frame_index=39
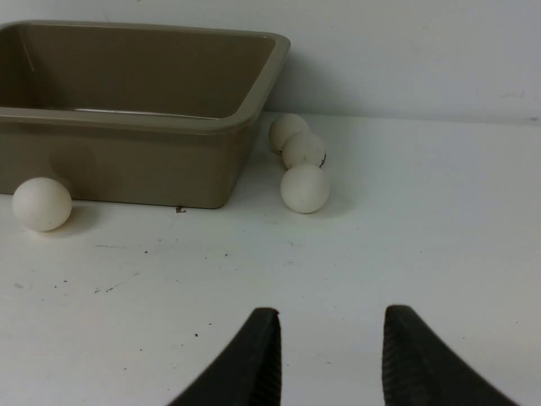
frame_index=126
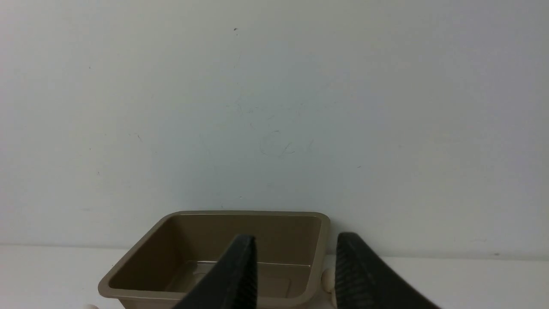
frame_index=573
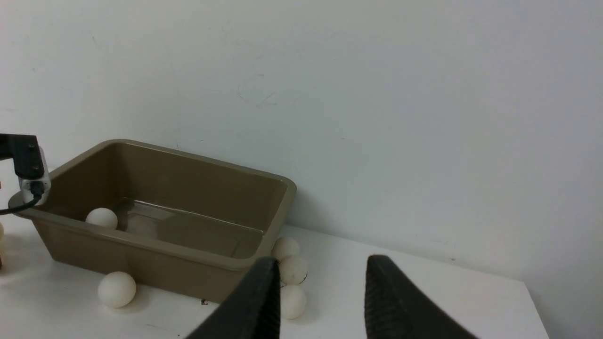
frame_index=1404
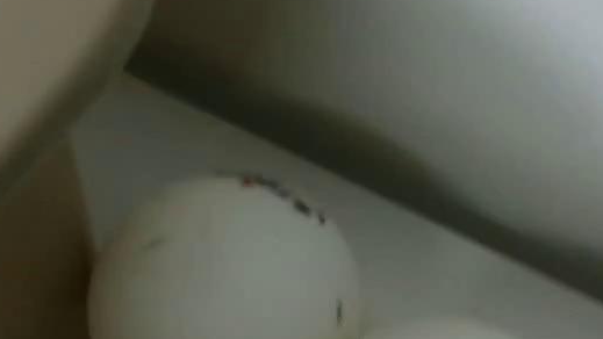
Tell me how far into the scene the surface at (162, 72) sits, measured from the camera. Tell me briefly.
22.0 centimeters from the camera.
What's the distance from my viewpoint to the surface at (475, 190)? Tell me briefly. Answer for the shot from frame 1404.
Looks like 19.0 centimeters.
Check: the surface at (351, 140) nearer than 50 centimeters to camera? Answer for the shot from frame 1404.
yes
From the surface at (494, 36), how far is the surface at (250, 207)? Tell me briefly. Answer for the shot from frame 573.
They're about 41.6 centimeters apart.
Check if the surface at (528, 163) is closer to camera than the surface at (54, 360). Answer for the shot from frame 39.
no
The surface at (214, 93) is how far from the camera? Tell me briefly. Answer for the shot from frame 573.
It's roughly 62.8 centimeters from the lens.
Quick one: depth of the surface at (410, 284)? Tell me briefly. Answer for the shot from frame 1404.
About 18.0 centimeters.
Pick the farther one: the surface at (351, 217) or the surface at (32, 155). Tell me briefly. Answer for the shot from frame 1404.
The surface at (351, 217), by depth.
